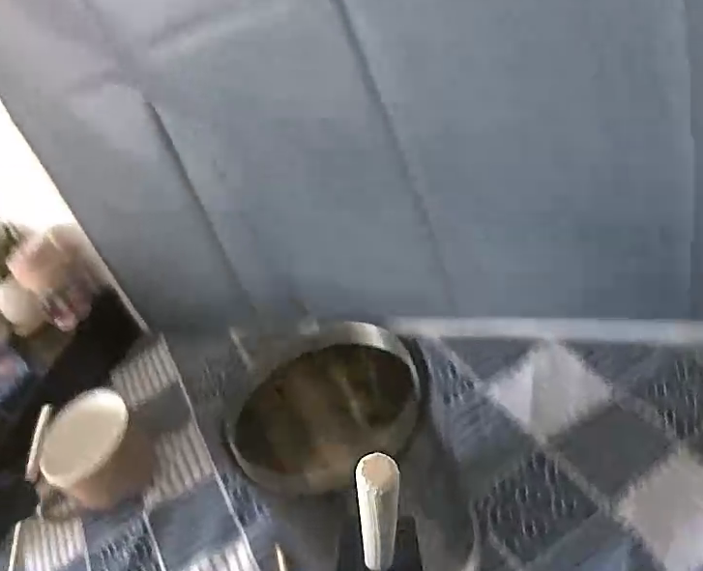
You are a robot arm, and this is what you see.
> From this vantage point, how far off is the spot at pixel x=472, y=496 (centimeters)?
About 39.0 centimetres.
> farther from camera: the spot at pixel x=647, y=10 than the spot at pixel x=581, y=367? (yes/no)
No.
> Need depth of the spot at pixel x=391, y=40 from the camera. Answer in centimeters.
About 36.7 centimetres.
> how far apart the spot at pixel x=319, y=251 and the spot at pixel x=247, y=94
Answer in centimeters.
About 15.5 centimetres.
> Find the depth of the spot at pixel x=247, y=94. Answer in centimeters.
About 43.4 centimetres.
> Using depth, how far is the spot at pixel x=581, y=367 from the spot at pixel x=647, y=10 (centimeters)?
About 27.9 centimetres.
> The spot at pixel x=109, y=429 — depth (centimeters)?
About 49.3 centimetres.
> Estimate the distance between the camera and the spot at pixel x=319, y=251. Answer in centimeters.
About 52.1 centimetres.
